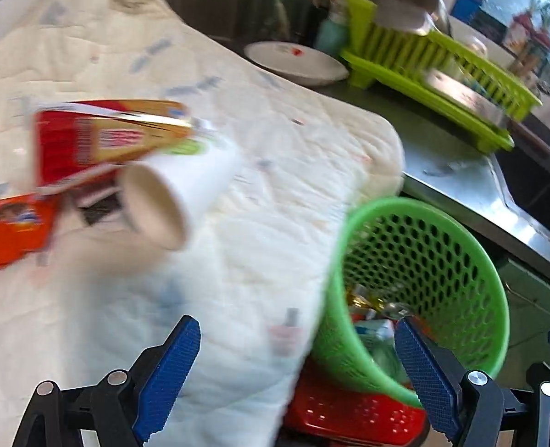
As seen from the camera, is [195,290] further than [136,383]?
Yes

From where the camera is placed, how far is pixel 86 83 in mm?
303

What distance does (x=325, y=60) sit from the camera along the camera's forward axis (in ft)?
1.625

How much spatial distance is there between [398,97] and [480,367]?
51.0 centimetres

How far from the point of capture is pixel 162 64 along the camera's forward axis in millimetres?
354

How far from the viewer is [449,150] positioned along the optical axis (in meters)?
0.424

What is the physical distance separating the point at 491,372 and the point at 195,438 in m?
0.313

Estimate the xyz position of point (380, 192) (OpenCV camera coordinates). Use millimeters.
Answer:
(133, -41, 344)

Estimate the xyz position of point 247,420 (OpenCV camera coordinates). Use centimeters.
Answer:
(-2.0, 12.5, 14.9)

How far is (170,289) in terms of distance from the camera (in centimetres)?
19.3

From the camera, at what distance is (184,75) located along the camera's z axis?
35.7cm

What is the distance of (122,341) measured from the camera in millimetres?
163

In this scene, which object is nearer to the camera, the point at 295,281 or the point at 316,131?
the point at 295,281

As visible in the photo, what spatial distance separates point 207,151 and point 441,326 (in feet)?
1.408

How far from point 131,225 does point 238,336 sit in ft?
0.419

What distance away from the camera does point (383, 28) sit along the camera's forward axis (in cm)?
38.0

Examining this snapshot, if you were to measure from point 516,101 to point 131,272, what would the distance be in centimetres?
63.3

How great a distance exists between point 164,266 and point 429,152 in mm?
410

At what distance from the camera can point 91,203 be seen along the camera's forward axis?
20.2 centimetres

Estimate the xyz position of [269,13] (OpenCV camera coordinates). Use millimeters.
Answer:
(-26, -506, 546)

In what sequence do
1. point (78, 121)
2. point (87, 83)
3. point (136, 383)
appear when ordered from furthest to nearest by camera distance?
point (87, 83), point (78, 121), point (136, 383)

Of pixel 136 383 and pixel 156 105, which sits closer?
pixel 136 383

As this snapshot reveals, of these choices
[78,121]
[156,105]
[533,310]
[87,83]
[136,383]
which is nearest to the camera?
[136,383]
